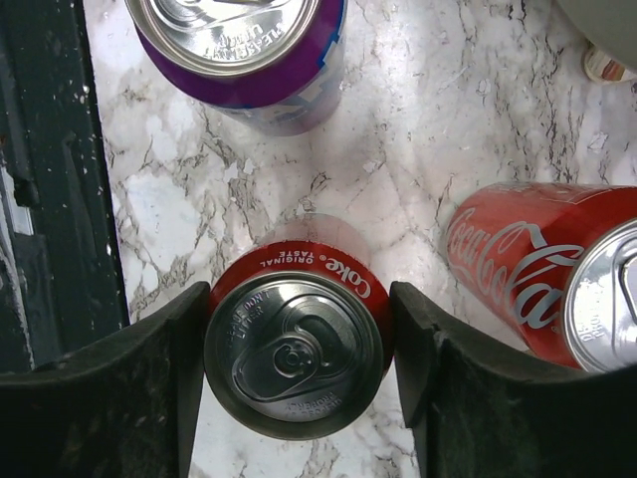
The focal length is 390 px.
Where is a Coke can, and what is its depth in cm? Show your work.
Position in the image: (300, 339)
Opposite edges: (257, 245), (338, 430)
Size in the image = sqrt((338 - 257)**2 + (430 - 245)**2) = 202 px
Real size ~ 6.3 cm
Distance = focal length * real size / size in the image = 390 * 6.3 / 202 = 12.2 cm
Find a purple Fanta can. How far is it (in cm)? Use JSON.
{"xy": [262, 60], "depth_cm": 10.4}
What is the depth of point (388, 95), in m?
0.21
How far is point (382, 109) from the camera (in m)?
0.21
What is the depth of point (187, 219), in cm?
22.8
